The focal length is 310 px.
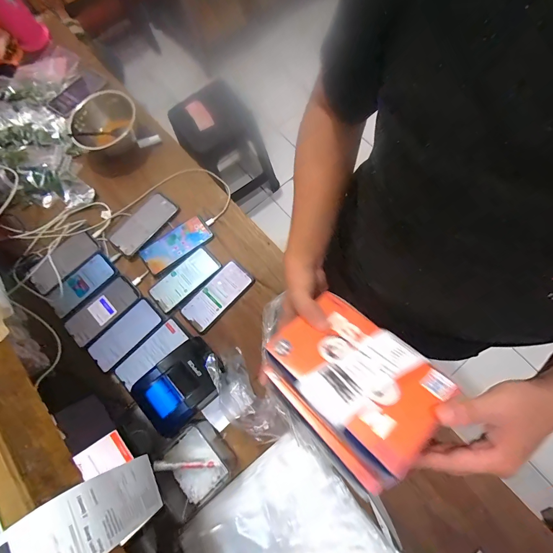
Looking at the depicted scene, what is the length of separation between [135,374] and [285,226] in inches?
48.95

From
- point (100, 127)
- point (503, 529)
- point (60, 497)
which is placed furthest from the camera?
point (100, 127)

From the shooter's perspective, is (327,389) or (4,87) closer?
(327,389)

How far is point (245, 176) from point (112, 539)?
161.6cm

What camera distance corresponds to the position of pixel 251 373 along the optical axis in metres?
0.628

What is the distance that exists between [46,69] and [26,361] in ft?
2.731

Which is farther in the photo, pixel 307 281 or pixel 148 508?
pixel 307 281

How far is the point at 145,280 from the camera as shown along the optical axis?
69.9cm

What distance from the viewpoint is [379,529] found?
53.8cm

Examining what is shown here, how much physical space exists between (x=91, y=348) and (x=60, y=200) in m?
0.419

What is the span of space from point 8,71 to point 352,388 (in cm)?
128.4

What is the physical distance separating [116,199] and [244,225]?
0.367 m

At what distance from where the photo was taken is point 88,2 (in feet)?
4.663

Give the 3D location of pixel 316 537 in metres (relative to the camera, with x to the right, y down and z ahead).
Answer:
(0.067, 0.433, 0.513)

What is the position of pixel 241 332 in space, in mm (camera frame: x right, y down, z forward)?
(-74, 118, 657)

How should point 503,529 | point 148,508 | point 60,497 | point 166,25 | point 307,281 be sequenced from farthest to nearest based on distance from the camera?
1. point 166,25
2. point 503,529
3. point 307,281
4. point 148,508
5. point 60,497

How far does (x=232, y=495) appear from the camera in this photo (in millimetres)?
547

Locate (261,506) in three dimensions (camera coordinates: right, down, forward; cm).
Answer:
(-2.5, 38.6, 51.7)

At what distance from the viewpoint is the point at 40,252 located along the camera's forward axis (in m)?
0.732

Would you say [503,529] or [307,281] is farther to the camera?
[503,529]

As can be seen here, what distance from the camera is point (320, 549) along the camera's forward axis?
506 mm

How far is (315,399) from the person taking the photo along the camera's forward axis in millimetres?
310

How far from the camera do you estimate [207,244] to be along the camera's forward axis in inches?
28.12
